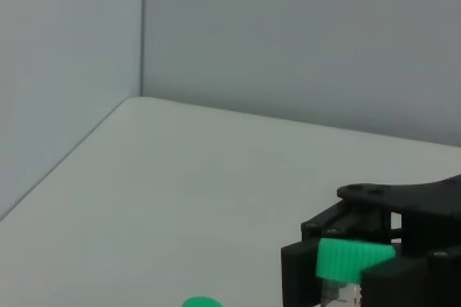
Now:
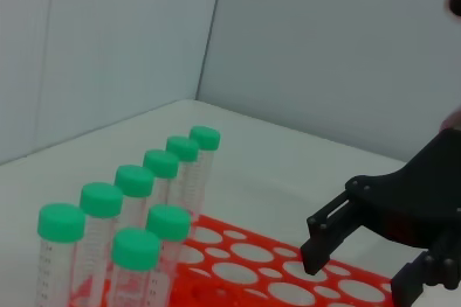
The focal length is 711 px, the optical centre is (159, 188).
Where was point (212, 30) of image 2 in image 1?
[147, 8]
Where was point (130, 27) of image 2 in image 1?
[47, 53]
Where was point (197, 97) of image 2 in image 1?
[142, 92]
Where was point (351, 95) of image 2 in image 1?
[329, 66]
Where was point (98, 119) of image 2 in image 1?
[30, 177]
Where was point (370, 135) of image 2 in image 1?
[357, 110]
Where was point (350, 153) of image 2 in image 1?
[338, 139]
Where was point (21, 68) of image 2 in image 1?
out of view
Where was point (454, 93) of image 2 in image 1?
[454, 50]
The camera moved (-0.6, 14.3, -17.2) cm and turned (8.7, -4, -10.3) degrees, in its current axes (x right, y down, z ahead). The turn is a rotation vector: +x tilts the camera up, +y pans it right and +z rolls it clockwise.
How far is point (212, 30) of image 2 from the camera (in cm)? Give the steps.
In image 1: (147, 8)
Lens distortion: small
Corrected for the turn = (147, 8) rotated by (-8.7, 4, 10.3) degrees = (218, 124)
Parallax in y = 124 − 30 = 94 px
Pixels from centre = 124 − 188 = -64 px
Depth = (focal length × move down − pixels from centre × move ahead) / parallax = (711 × 14.3 − (-64) × (-17.2)) / 94 = (10167.3 − 1100.8) / 94 = 9066.5 / 94 = 96.5 cm
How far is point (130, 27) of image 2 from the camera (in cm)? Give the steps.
In image 1: (47, 53)
Lens distortion: small
Corrected for the turn = (47, 53) rotated by (-8.7, 4, 10.3) degrees = (114, 150)
Parallax in y = 150 − 27 = 123 px
Pixels from centre = 150 − 188 = -38 px
Depth = (focal length × move down − pixels from centre × move ahead) / parallax = (711 × 14.3 − (-38) × (-17.2)) / 123 = (10167.3 − 653.6) / 123 = 9513.7 / 123 = 77.3 cm
